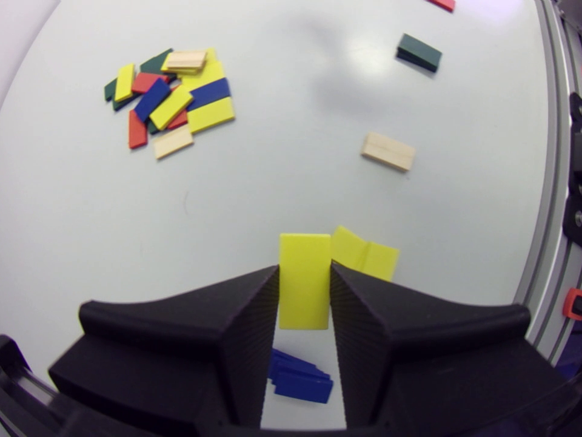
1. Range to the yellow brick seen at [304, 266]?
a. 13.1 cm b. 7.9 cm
a. 13.1 cm
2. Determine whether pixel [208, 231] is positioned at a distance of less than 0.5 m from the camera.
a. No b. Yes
b. Yes
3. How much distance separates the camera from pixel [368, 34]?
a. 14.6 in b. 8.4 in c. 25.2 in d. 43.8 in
b. 8.4 in
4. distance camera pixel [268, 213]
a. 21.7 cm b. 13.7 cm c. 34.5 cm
a. 21.7 cm
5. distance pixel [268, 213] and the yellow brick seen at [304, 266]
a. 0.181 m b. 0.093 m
b. 0.093 m
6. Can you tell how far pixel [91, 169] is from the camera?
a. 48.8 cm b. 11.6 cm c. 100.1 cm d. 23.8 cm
d. 23.8 cm
